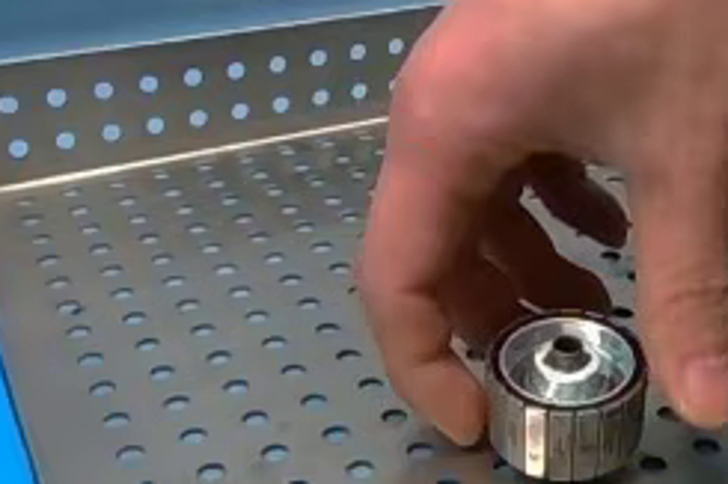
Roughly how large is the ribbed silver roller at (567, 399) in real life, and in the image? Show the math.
Actual size ~ 4.0 cm
Opposite edges: (567, 313), (567, 482)
Apparent size = 482 - 313 = 169 px
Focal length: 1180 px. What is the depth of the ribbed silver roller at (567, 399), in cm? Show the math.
Distance = focal length * actual size / apparent size = 1180 * 4.0 / 169 = 27.9 cm
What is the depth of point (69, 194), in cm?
38.8
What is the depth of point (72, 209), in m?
0.380
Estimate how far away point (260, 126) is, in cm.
42.5
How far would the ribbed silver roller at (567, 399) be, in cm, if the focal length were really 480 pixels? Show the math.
Distance = focal length * actual size / apparent size = 480 * 4.0 / 169 = 11.4 cm
